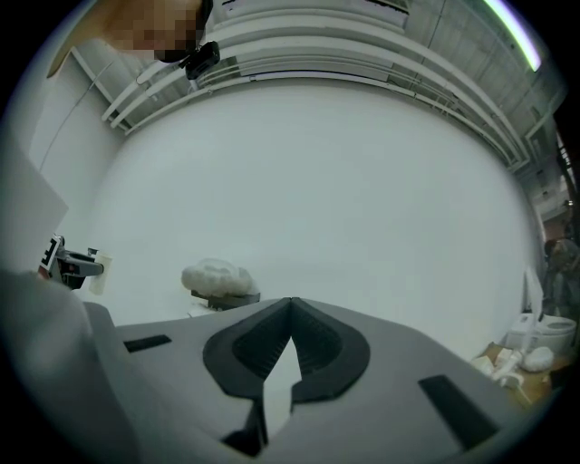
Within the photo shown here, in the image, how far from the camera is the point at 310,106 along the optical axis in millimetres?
610

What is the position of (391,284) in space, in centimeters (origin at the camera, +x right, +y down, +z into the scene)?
(29.5, 15.8, 33.5)

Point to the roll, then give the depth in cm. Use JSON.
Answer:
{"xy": [217, 276], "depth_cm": 28.5}

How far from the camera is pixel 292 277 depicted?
1.200 ft

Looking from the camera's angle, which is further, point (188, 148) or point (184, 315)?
point (188, 148)

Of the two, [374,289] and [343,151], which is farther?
[343,151]

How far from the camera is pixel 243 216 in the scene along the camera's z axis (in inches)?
16.89

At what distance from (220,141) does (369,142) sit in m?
0.698

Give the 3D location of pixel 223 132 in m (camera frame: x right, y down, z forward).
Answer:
(-0.357, -0.512, 0.582)

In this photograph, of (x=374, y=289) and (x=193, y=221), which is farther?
(x=193, y=221)

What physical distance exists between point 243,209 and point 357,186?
396 millimetres

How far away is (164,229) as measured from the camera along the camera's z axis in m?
0.442

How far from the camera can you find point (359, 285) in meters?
0.345

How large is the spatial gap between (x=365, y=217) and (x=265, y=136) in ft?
1.769

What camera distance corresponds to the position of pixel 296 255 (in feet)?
1.255

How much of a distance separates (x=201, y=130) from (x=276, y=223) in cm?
77.6

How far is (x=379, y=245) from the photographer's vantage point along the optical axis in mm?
372

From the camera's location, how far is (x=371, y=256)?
0.365m
